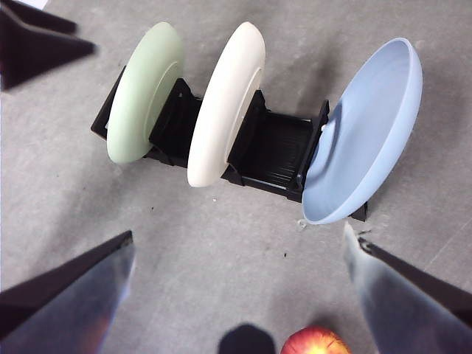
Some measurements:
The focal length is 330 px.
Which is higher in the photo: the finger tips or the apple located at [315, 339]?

the finger tips

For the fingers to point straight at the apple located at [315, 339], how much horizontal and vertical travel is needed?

right: 0.070 m and down: 0.189 m

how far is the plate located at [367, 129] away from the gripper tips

0.277 m

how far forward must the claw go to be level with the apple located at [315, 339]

0.126 m

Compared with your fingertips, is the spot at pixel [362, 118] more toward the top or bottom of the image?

top

